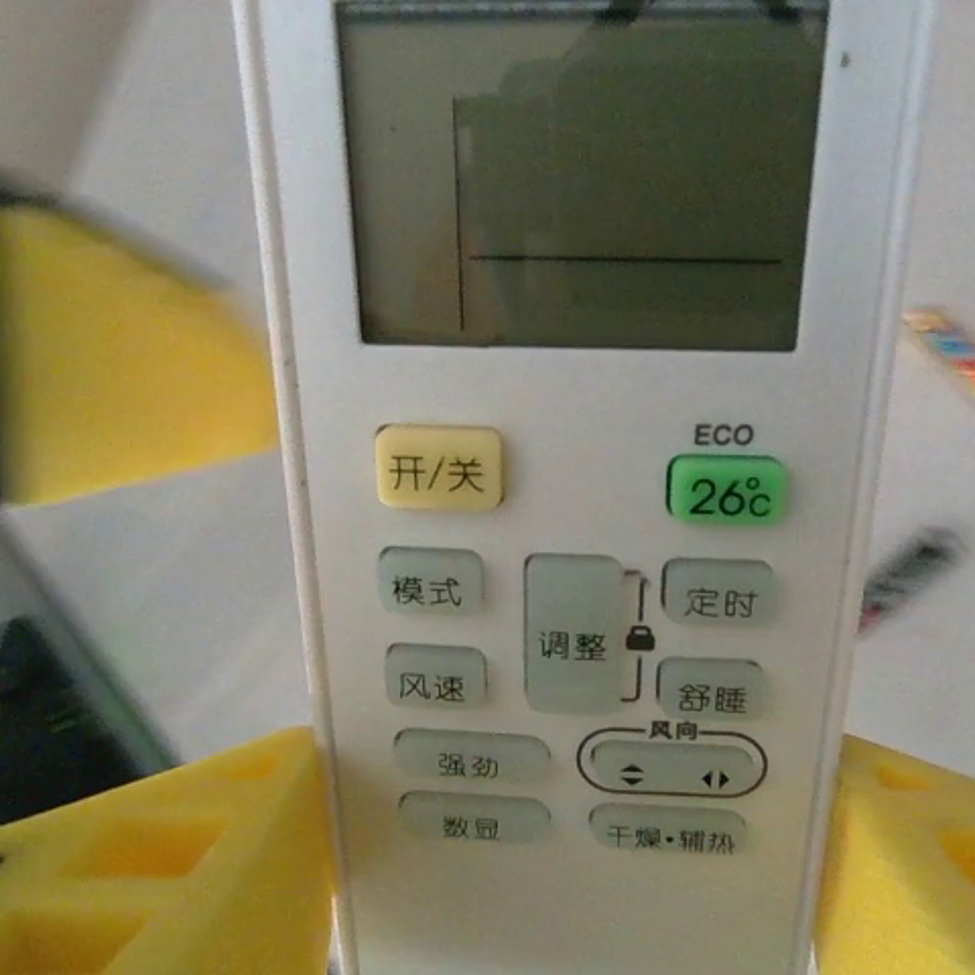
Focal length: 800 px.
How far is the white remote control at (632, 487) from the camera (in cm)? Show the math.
Physical size: about 5.2 cm
Endpoints: (305, 487), (870, 487)
Apparent size = 870 - 305 = 565 px
Distance = focal length * physical size / apparent size = 800 * 5.2 / 565 = 7.4 cm
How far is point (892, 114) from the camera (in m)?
0.062
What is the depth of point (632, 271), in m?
0.067
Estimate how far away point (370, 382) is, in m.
0.072
